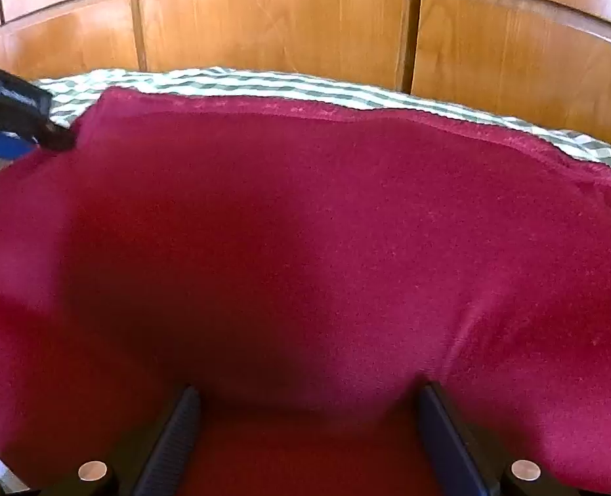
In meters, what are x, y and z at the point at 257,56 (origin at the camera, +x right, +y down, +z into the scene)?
(-0.062, -0.252, 0.490)

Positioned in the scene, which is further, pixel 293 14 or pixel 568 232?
pixel 293 14

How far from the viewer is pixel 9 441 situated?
0.094 m

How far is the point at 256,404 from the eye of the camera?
0.116 metres

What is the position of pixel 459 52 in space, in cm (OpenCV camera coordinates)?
(17.2, -22.7, 40.2)

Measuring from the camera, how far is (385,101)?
359 mm

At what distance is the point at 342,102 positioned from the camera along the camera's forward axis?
0.345m

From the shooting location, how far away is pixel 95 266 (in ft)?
0.458

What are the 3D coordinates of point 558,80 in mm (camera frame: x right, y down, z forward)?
(286, -201, 372)

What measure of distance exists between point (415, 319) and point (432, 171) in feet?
0.228

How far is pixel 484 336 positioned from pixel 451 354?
1.3cm

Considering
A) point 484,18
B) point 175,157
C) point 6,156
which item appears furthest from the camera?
point 484,18

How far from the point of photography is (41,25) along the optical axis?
20.99 inches

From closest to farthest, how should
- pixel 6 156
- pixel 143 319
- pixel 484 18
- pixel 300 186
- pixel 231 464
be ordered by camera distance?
pixel 231 464 < pixel 143 319 < pixel 300 186 < pixel 6 156 < pixel 484 18

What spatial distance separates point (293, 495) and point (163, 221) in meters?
0.111

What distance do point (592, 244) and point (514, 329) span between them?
0.057 metres

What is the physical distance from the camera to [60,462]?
0.091 m

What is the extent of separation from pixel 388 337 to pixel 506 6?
0.423 m

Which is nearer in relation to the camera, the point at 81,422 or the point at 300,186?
the point at 81,422

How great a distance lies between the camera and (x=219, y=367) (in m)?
0.119

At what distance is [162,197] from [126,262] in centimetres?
3.6

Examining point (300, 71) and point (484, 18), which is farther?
point (300, 71)

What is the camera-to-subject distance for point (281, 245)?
141 mm
